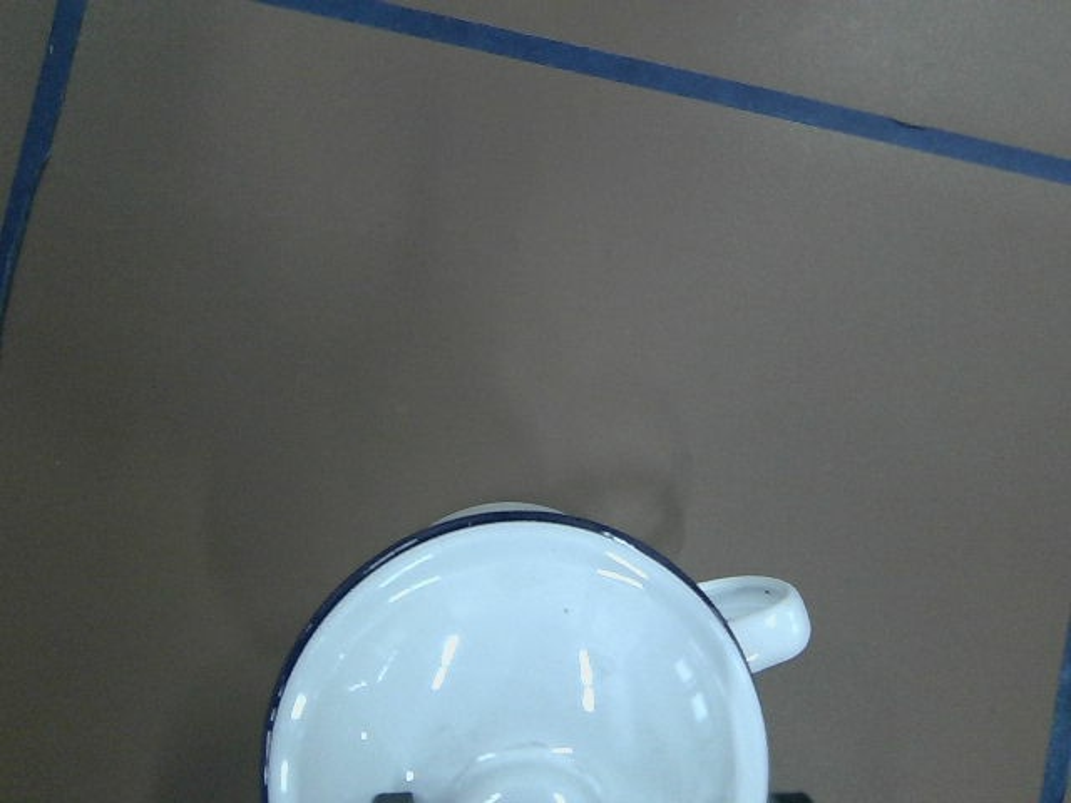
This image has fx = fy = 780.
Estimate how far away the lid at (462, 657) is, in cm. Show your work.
Actual size ≈ 9.7 cm
Edges: (292, 657), (740, 657)
Size in pixels = 740 - 292 = 448 px
Distance from the camera = focal length · actual size / size in pixels = 780 · 9.7 / 448 = 16.9 cm
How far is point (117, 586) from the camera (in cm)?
26.1
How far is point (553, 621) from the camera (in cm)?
17.1
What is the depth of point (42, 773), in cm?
25.5
